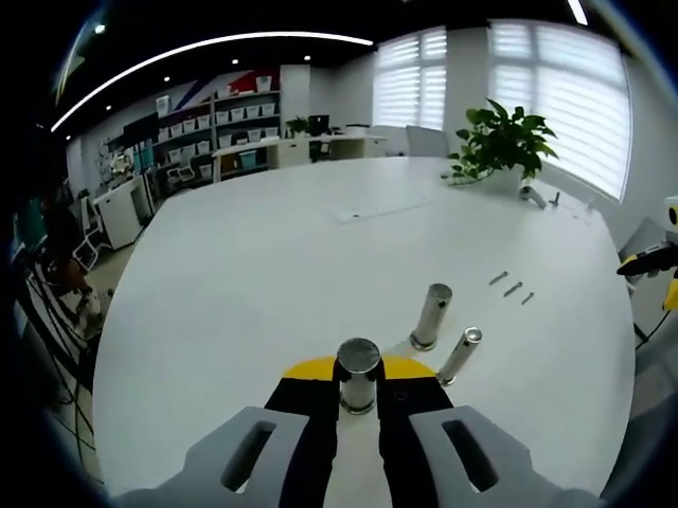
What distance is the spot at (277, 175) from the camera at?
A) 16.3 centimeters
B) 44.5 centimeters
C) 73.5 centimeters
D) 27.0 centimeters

C)

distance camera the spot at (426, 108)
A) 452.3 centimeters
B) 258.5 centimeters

B)

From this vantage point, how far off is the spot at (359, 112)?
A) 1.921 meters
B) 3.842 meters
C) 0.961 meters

B)

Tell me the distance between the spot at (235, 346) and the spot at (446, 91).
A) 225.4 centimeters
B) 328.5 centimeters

B)

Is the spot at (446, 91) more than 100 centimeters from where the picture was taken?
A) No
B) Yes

B)

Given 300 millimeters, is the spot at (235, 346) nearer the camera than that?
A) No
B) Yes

B)

